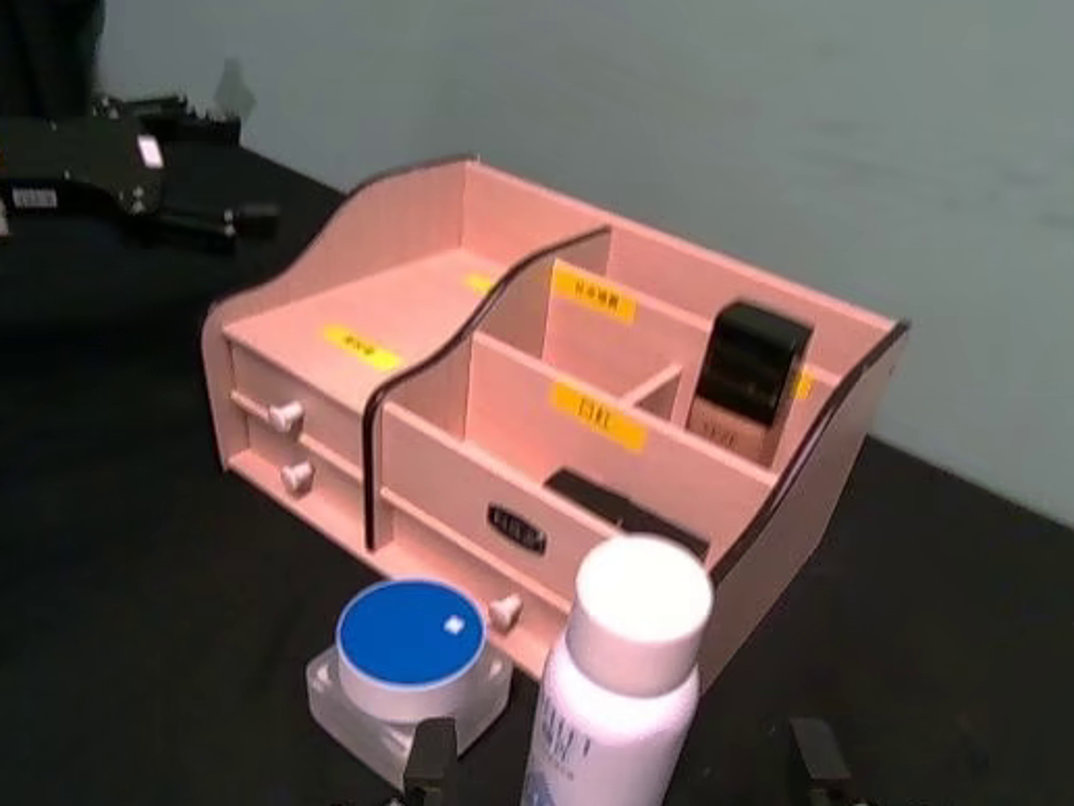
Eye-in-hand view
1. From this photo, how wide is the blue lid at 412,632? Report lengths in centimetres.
Around 5.3 cm, I'd say.
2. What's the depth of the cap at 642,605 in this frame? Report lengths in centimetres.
The cap at 642,605 sits about 20.2 cm away.
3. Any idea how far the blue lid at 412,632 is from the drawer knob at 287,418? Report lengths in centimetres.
approx 14.3 cm
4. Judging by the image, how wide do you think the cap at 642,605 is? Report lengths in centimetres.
It measures about 3.2 cm.
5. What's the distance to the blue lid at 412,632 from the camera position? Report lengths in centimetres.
Close to 29.9 cm.
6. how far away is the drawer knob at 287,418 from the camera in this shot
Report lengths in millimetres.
Depth: 385 mm.
